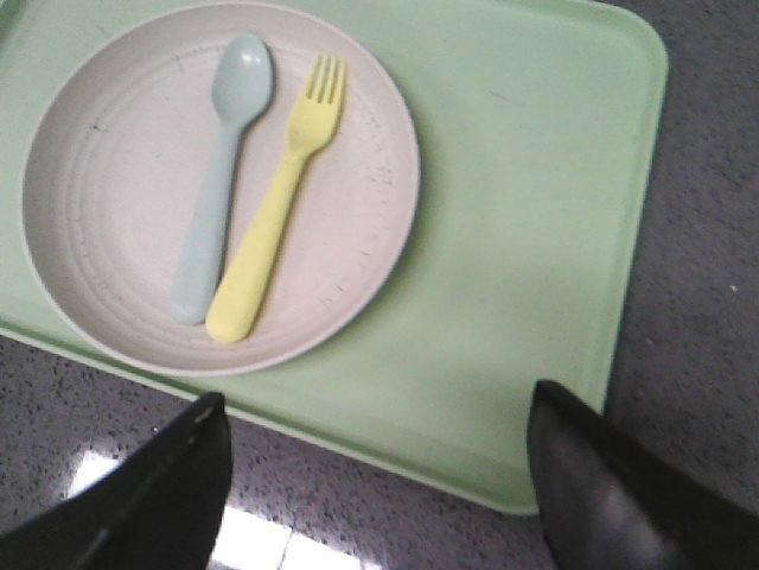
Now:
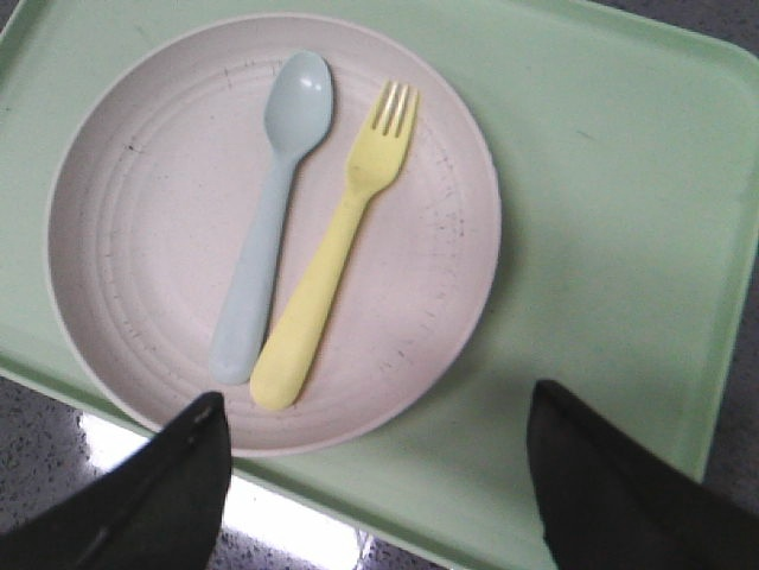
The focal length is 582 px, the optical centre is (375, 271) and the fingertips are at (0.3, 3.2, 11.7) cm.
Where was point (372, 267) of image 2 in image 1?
[312, 217]
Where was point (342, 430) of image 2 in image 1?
[287, 350]
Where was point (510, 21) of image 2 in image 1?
[427, 2]
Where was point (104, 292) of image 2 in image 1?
[75, 252]
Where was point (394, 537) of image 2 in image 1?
[337, 445]
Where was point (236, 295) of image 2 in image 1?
[191, 246]
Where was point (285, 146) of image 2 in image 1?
[230, 117]
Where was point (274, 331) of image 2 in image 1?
[226, 277]
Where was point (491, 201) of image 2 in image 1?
[412, 152]
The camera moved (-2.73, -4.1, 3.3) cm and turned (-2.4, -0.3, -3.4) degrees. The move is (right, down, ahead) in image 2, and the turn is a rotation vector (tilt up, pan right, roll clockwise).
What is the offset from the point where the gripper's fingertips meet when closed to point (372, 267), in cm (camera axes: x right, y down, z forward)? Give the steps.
In image 1: (312, 217)
Lens distortion: small
Corrected for the turn = (312, 217) rotated by (2.4, 0.3, 3.4) degrees = (319, 189)
Shift in y = 189 - 267 = -78 px
Pixels from centre = 189 - 271 = -82 px
Depth = (focal length * move down - pixels from centre * move ahead) / shift = (582 * (-4.1) - (-82) * 3.3) / (-78) = (-2386.2 - (-270.6)) / (-78) = -2115.6 / (-78) = 27.1 cm
Right of the camera = (x - centre x) * depth / focal length = (372 - 375) * 27.1 / 582 = -0.1 cm
Down from the camera = (y - centre y) * depth / focal length = (267 - 271) * 27.1 / 582 = -0.2 cm
From the fingertips = (right, down, depth) - fingertips = (-0.1, -0.2, 27.1) - (0.3, 3.2, 11.7) = (-0.4, -3.4, 15.4) cm
Between the fingers? no
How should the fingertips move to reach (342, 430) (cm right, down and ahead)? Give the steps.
In image 1: (287, 350)
Lens distortion: small
Corrected for the turn = (287, 350) rotated by (2.4, 0.3, 3.4) degrees = (287, 320)
Shift in y = 320 - 430 = -110 px
Pixels from centre = 320 - 271 = 49 px
Depth = (focal length * move down - pixels from centre * move ahead) / shift = (582 * (-4.1) - 49 * 3.3) / (-110) = (-2386.2 - 161.7) / (-110) = -2547.9 / (-110) = 23.2 cm
Right of the camera = (x - centre x) * depth / focal length = (342 - 375) * 23.2 / 582 = -1.3 cm
Down from the camera = (y - centre y) * depth / focal length = (430 - 271) * 23.2 / 582 = 6.3 cm
From the fingertips = (right, down, depth) - fingertips = (-1.3, 6.3, 23.2) - (0.3, 3.2, 11.7) = (-1.6, 3.1, 11.5) cm
Between the fingers? no
